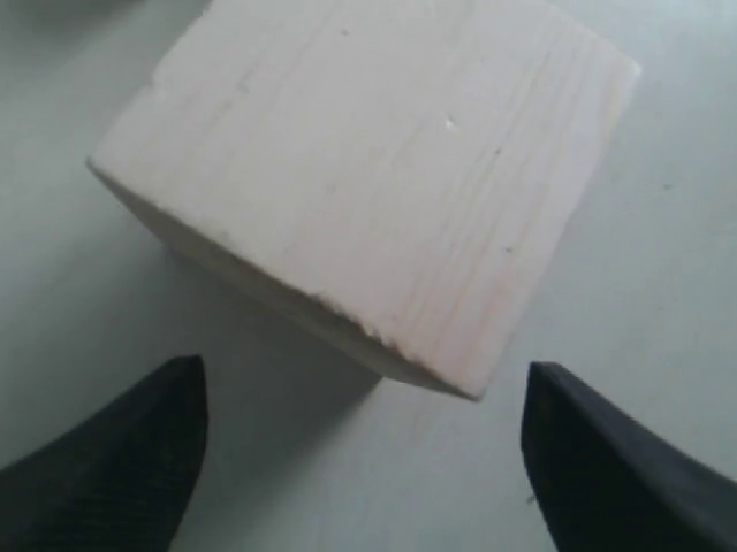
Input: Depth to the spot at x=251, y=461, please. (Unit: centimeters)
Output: 16.5 cm
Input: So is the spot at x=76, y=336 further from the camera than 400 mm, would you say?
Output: no
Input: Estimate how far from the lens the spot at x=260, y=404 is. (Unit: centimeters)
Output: 16.9 cm
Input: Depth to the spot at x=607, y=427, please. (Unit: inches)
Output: 3.5 in
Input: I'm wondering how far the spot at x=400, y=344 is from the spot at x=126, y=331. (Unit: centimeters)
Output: 10.8 cm
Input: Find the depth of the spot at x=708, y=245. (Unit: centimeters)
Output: 20.7 cm
